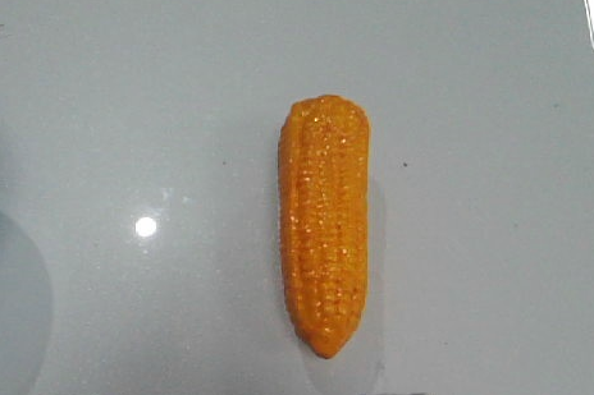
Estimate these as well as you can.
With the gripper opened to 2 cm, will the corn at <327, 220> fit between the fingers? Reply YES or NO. NO.
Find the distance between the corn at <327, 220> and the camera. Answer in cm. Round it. It's 29 cm away.
